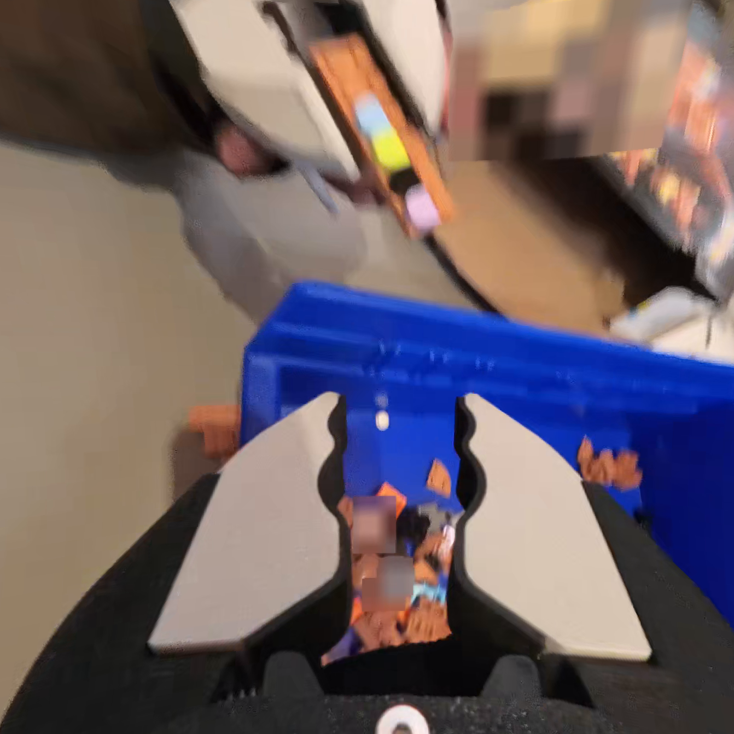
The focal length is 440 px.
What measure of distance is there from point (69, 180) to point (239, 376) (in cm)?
16.6

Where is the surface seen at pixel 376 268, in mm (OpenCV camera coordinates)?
(10, -72, 352)

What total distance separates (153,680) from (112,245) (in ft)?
1.02

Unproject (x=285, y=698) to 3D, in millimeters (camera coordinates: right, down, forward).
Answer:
(-10, 40, 49)

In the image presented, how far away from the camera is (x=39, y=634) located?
0.22m

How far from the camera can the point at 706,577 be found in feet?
0.81

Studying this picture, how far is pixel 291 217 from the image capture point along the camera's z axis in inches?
13.81

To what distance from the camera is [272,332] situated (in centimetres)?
18.2

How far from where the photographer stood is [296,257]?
34.0 centimetres

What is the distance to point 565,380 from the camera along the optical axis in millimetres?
221

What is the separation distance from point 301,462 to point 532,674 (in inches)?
2.39

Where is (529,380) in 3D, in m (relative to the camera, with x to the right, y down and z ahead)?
(0.085, 0.008, 0.223)

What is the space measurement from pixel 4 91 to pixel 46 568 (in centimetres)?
26.1

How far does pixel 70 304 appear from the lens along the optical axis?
0.29 m

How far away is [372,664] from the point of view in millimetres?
204

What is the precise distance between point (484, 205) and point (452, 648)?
0.34 metres

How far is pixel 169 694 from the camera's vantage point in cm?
5.3

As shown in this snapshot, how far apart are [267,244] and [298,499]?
0.28 m
